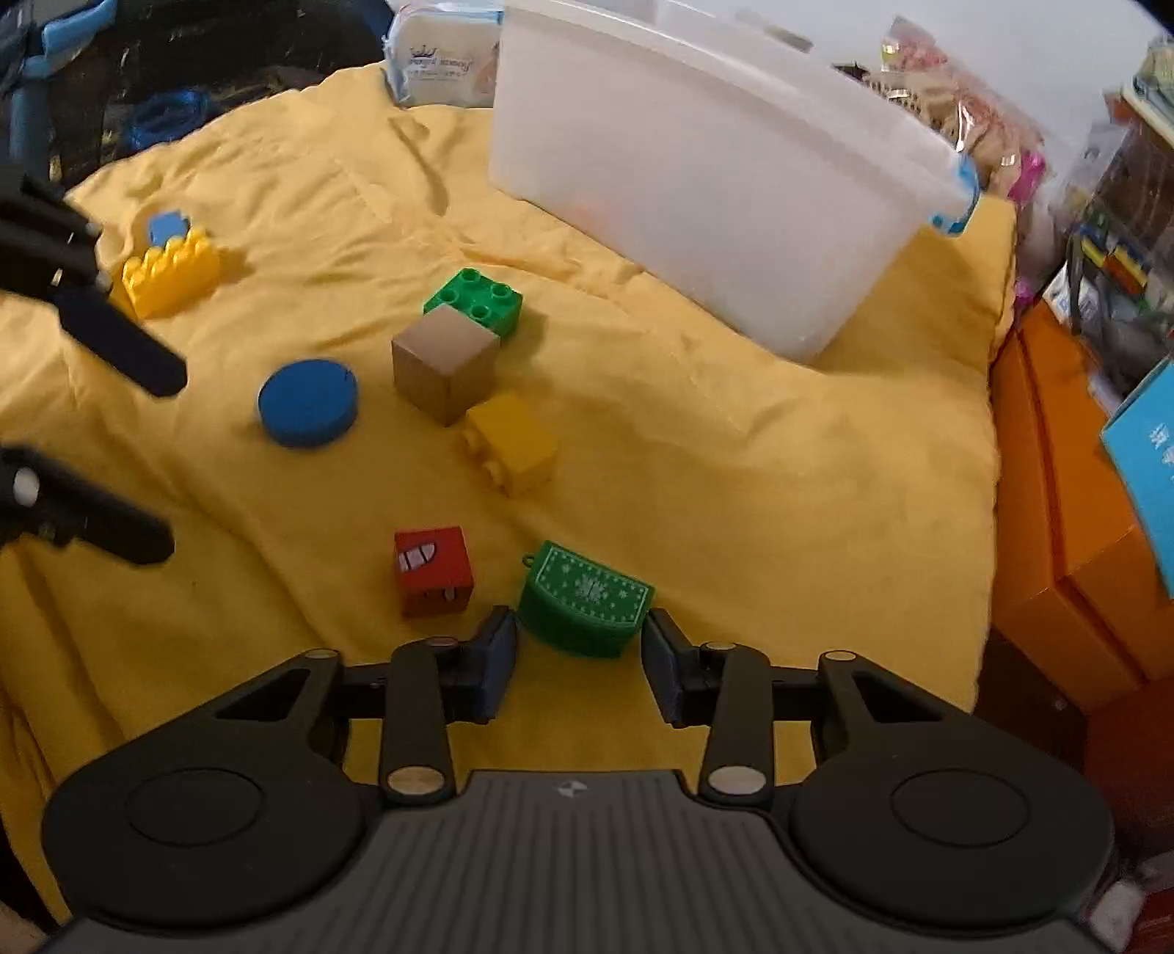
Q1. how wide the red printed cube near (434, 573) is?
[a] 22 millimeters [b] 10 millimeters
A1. a

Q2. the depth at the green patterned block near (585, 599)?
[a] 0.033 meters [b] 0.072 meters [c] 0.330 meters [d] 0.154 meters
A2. d

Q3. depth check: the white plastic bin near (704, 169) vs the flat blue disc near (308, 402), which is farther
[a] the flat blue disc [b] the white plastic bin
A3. b

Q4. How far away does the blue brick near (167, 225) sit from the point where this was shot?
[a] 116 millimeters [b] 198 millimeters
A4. b

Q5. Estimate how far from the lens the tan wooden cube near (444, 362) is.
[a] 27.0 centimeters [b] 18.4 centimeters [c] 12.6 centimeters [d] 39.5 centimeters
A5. b

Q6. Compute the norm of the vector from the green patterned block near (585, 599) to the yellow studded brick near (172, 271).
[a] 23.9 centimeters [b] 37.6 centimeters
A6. a

